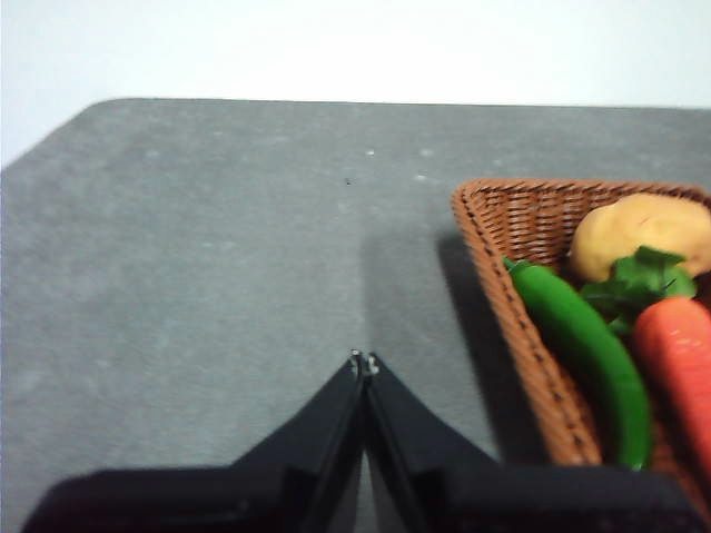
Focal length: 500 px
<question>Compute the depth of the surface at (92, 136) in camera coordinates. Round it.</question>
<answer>It's roughly 59 centimeters from the lens.</answer>
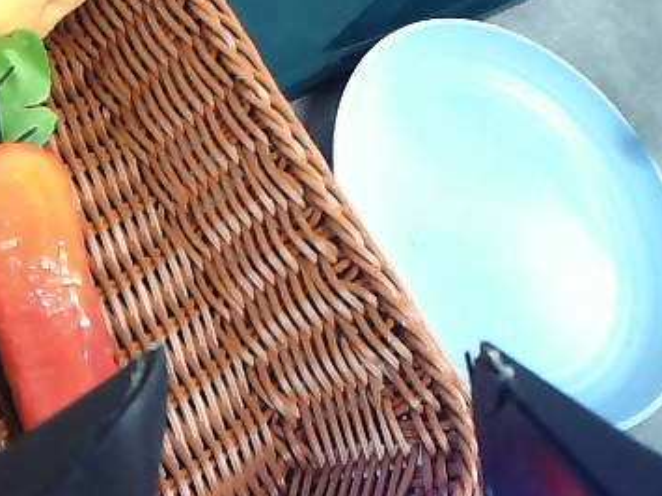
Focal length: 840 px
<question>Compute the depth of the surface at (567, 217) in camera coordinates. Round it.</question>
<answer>It's roughly 42 centimeters from the lens.</answer>
